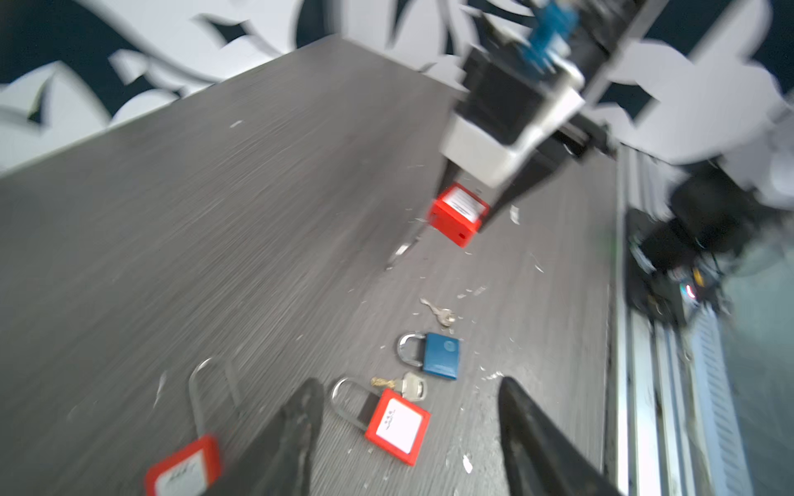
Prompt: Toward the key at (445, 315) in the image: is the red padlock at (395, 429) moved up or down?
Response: up

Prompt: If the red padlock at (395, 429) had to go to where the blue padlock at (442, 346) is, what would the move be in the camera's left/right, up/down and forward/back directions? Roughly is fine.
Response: right: 2 inches; up: 2 inches; forward: 2 inches

